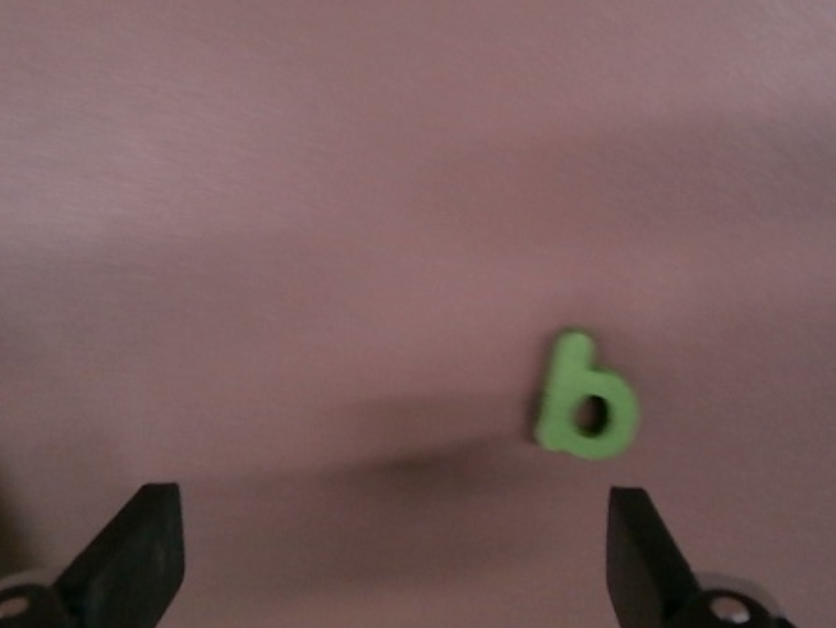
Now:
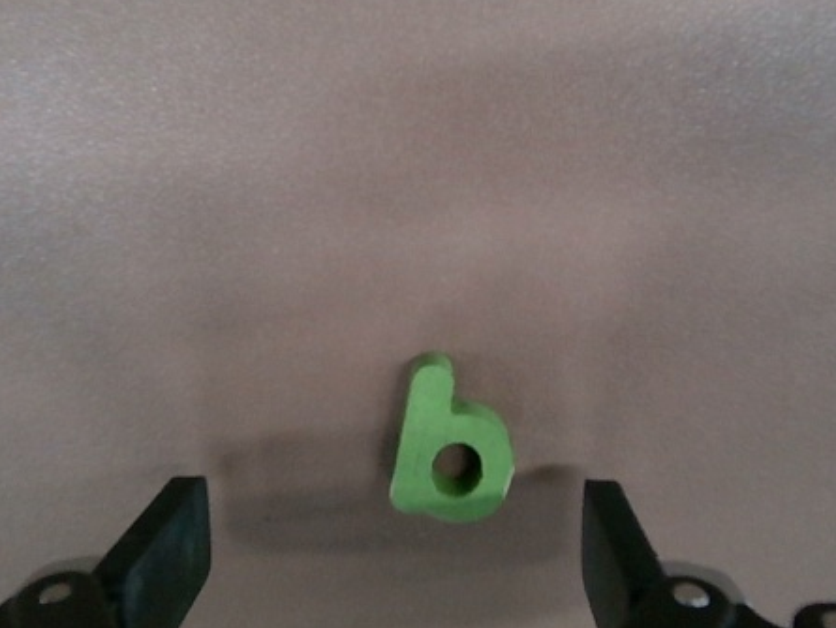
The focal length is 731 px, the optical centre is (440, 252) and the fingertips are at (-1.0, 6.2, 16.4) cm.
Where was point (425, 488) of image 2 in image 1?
[565, 430]
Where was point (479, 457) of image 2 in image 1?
[612, 408]
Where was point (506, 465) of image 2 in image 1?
[634, 416]
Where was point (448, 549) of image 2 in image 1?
[580, 483]
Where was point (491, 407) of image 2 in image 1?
[620, 370]
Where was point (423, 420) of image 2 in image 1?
[566, 375]
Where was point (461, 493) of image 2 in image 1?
[595, 435]
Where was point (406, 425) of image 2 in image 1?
[551, 379]
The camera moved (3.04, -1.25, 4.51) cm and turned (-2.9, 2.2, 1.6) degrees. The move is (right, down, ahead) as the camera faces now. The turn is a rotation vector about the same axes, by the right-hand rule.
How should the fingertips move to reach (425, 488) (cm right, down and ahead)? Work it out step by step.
In image 1: (565, 430)
Lens distortion: small
Corrected for the turn = (565, 430) rotated by (2.9, -2.2, -1.6) degrees = (539, 387)
Disparity in x = 539 - 425 = 114 px
Pixels from centre = 539 - 440 = 99 px
Depth = (focal length * move right - pixels from centre * move ahead) / disparity = (731 * 3.04 - 99 * 4.51) / 114 = (2222.24 - 446.49) / 114 = 1775.75 / 114 = 15.6 cm
Right of the camera = (x - centre x) * depth / focal length = (425 - 440) * 15.6 / 731 = -0.3 cm
Down from the camera = (y - centre y) * depth / focal length = (488 - 252) * 15.6 / 731 = 5.0 cm
Offset = (right, down, depth) - fingertips = (-0.3, 5.0, 15.6) - (-1.0, 6.2, 16.4) = (0.7, -1.2, -0.8) cm
Between the fingers? maybe
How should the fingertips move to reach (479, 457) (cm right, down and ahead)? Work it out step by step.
In image 1: (612, 408)
Lens distortion: small
Corrected for the turn = (612, 408) rotated by (2.9, -2.2, -1.6) degrees = (585, 364)
Disparity in x = 585 - 479 = 106 px
Pixels from centre = 585 - 440 = 145 px
Depth = (focal length * move right - pixels from centre * move ahead) / disparity = (731 * 3.04 - 145 * 4.51) / 106 = (2222.24 - 653.95) / 106 = 1568.29 / 106 = 14.8 cm
Right of the camera = (x - centre x) * depth / focal length = (479 - 440) * 14.8 / 731 = 0.8 cm
Down from the camera = (y - centre y) * depth / focal length = (457 - 252) * 14.8 / 731 = 4.2 cm
Offset = (right, down, depth) - fingertips = (0.8, 4.2, 14.8) - (-1.0, 6.2, 16.4) = (1.8, -2.0, -1.6) cm
Between the fingers? no
